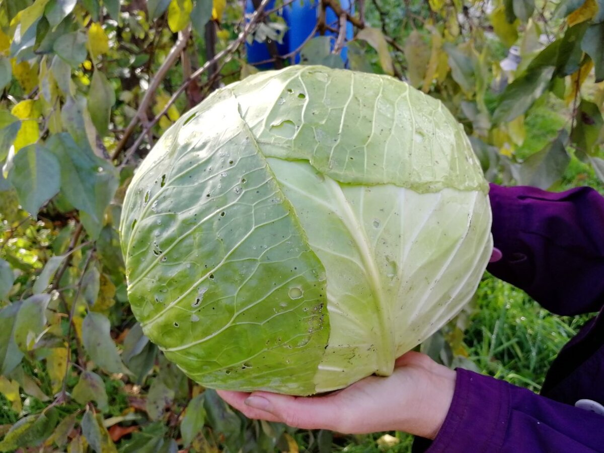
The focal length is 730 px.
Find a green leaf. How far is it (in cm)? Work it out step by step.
Location: (84, 180)
Edges: (63, 132), (102, 225)
Apparent size = sqrt((102 - 63)^2 + (225 - 132)^2) = 101 px
Actual size ≈ 8.1 cm
Depth = focal length * actual size / apparent size = 730 * 8.1 / 101 = 58.5 cm
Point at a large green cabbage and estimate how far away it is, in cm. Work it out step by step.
Location: (305, 229)
Edges: (130, 295), (480, 168)
Apparent size = sqrt((480 - 130)^2 + (295 - 168)^2) = 372 px
Actual size ≈ 28.5 cm
Depth = focal length * actual size / apparent size = 730 * 28.5 / 372 = 55.9 cm
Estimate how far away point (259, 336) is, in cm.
55.0
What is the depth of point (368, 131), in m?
0.566
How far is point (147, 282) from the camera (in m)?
0.578
